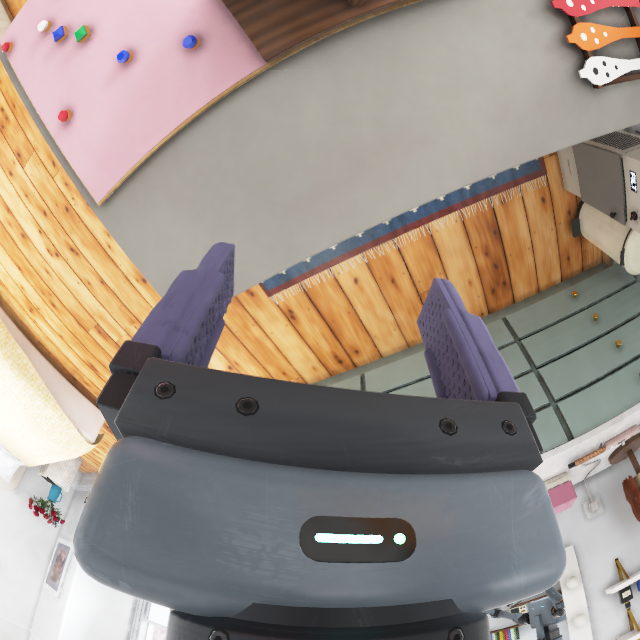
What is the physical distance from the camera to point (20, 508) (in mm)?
2122

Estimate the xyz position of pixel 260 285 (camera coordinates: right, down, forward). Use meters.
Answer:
(-0.262, -0.152, 1.389)

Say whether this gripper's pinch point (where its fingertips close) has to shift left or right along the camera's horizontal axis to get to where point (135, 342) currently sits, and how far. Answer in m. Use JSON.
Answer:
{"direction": "left", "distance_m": 0.057}

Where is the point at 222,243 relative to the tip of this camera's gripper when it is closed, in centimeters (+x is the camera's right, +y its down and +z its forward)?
(-5.0, -1.7, -1.5)

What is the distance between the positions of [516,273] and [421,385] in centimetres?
69.4

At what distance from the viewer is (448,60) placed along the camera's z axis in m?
0.252

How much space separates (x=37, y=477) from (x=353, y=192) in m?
4.702

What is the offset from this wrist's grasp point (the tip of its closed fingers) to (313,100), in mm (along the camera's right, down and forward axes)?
(-13, -223, 141)

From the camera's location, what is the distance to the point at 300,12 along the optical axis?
0.213 m

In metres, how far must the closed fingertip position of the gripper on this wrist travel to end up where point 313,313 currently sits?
1.319

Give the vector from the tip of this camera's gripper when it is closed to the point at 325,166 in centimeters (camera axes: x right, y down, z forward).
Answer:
(0.0, -16.0, 18.8)

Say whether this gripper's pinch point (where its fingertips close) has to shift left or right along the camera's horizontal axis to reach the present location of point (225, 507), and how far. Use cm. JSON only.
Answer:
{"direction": "left", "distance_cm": 2.1}

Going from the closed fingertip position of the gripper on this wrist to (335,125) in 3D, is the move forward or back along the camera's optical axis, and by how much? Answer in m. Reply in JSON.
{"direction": "forward", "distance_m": 0.158}

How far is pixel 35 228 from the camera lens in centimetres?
119.5

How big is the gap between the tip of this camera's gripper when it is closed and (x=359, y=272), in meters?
1.208

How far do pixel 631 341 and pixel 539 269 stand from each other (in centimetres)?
57.6

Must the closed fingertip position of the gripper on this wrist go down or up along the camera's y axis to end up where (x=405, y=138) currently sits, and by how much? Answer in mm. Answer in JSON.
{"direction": "up", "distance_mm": 189}

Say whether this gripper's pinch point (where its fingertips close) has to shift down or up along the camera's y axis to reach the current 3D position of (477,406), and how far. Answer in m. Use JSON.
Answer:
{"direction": "down", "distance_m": 0.038}

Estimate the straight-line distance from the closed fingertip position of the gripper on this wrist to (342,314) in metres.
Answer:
1.319

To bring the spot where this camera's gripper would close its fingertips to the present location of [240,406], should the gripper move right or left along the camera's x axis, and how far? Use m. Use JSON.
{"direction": "left", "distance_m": 0.022}
